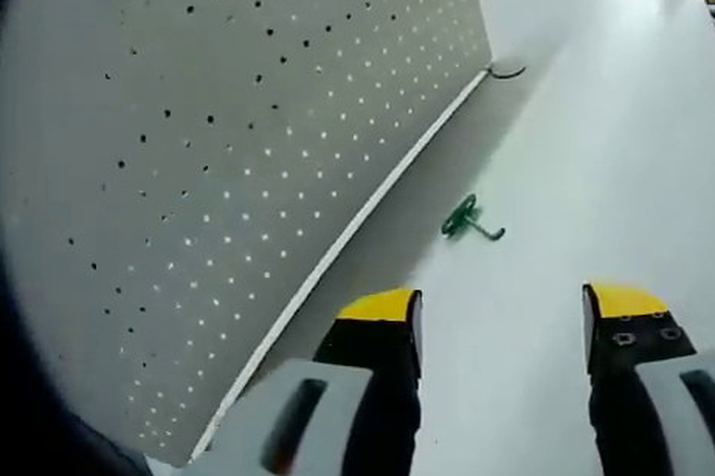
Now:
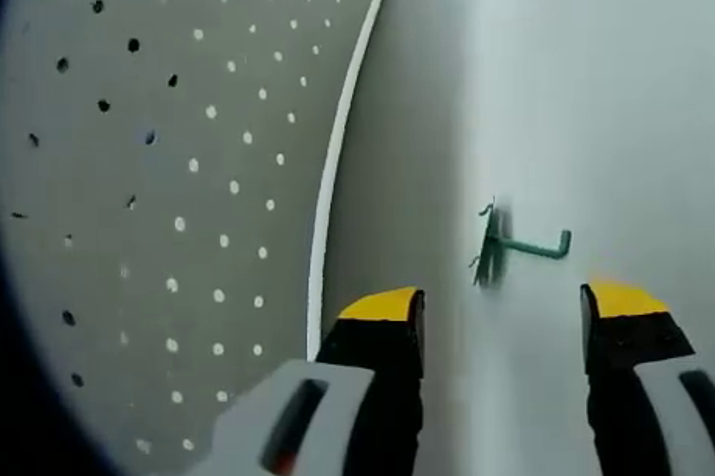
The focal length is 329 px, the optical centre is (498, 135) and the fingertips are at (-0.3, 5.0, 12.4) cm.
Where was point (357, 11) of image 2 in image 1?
[451, 89]
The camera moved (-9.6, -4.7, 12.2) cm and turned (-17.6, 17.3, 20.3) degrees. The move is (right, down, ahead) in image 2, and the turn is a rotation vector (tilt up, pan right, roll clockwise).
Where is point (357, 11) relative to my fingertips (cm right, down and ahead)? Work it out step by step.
In image 1: (451, 89)
Lens distortion: too large to triangulate
Depth by eye: about 23.9 cm
Right of the camera: about -11.6 cm
Down from the camera: about -10.2 cm
From the fingertips = (right, down, depth) - fingertips = (-11.6, -10.2, 23.9) - (-0.3, 5.0, 12.4) = (-11.3, -15.2, 11.5) cm
If I closed now, would that point be between the fingertips? no
